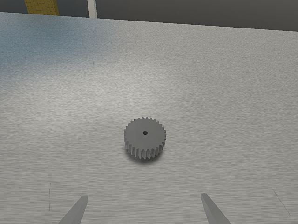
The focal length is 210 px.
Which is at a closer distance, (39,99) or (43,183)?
(43,183)

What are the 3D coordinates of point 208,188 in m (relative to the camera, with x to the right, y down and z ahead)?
(0.060, 0.077, 0.214)

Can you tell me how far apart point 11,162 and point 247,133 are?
268 millimetres

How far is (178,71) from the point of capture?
347 millimetres

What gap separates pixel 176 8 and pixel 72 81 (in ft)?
7.461

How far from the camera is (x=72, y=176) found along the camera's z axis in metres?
0.214

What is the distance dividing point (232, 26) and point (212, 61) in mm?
1987

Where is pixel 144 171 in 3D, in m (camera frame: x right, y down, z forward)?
(-0.005, 0.061, 0.223)

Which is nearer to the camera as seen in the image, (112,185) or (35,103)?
(112,185)

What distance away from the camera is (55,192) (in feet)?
0.661

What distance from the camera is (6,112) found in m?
0.264

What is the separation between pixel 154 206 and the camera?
199 millimetres

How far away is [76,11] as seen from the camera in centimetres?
207.1

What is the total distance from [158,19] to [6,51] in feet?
6.315

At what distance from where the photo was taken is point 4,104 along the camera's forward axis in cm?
27.2

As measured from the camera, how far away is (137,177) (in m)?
0.218

